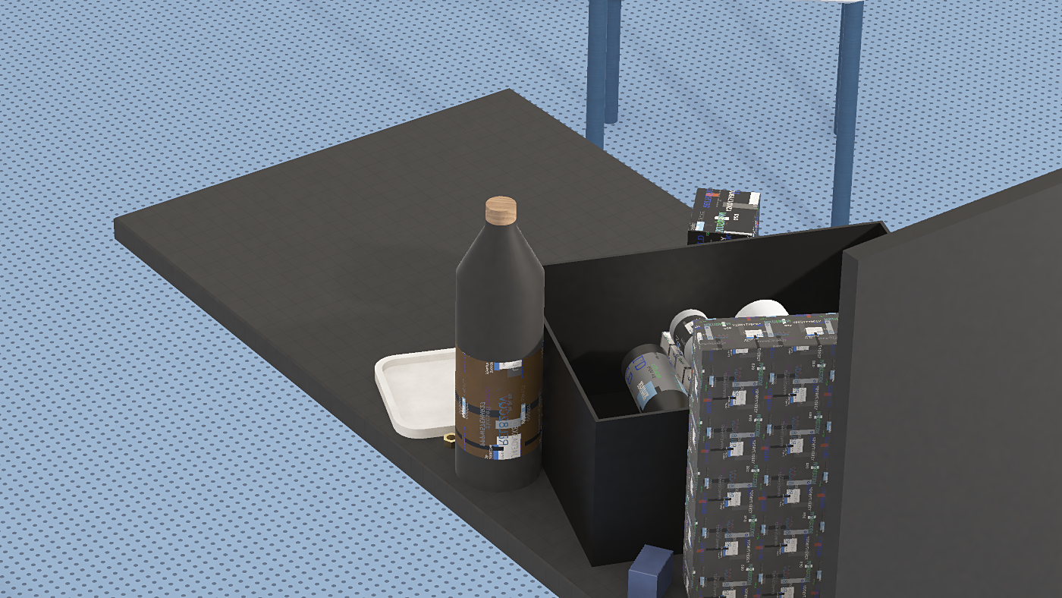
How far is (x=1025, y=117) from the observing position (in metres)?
6.123

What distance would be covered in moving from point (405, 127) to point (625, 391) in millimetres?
631

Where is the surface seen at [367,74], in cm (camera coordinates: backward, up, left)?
(-621.9, 37.4, 27.3)

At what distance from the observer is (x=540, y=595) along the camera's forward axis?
4.958 meters

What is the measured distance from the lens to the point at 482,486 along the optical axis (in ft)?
12.387

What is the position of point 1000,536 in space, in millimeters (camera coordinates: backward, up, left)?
(-3361, -214, -423)

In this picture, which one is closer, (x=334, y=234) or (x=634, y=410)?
(x=634, y=410)

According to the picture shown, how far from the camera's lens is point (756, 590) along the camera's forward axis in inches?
141.91

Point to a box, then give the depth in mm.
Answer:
[758, 455], 3523 mm

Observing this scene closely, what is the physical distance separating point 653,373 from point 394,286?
451 mm

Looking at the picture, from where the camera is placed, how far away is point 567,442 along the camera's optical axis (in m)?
3.701

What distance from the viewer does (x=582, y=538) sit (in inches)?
145.16

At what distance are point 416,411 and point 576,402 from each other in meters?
0.301

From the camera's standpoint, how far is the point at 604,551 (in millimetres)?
3661

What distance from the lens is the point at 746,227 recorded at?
3.908 metres

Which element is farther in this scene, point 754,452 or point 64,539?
point 64,539

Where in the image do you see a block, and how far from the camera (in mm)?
[650, 573], 3596 mm

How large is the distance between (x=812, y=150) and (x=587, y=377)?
7.093 feet

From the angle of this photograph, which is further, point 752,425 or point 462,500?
point 462,500
